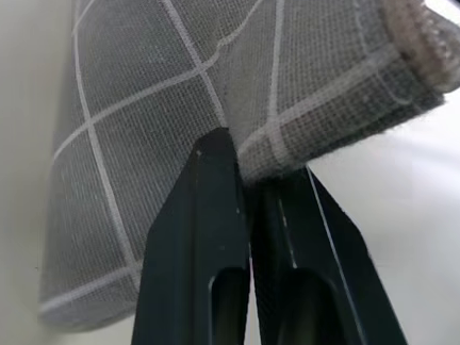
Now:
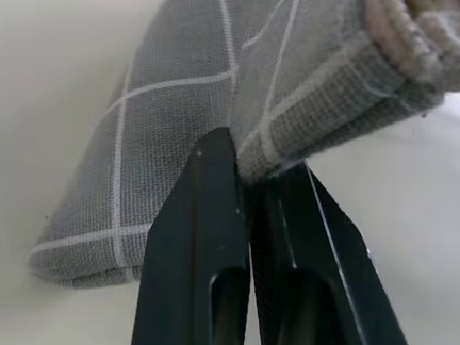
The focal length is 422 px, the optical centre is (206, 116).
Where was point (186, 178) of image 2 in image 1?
on the gripper
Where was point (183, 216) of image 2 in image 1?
on the gripper
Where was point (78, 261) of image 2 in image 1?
moved
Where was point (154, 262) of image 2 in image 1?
on the gripper
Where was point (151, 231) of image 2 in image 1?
on the gripper
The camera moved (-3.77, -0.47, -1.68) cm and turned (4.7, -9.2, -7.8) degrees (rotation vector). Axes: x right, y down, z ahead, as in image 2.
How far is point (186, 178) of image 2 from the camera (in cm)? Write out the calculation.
In image 1: it moves with the camera, so can't triangulate
Depth ≈ 7.0 cm
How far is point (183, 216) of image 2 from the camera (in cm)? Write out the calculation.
In image 1: it moves with the camera, so can't triangulate
Depth ≈ 6.4 cm
